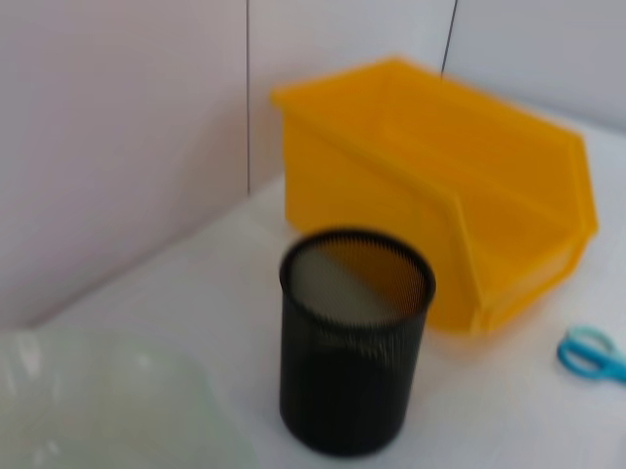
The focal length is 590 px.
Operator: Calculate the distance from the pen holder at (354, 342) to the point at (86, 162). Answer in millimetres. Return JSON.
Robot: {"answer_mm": 219}
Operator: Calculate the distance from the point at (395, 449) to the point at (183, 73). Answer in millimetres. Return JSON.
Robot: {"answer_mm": 290}
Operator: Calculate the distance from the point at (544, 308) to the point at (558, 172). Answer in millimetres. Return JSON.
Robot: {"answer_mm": 102}
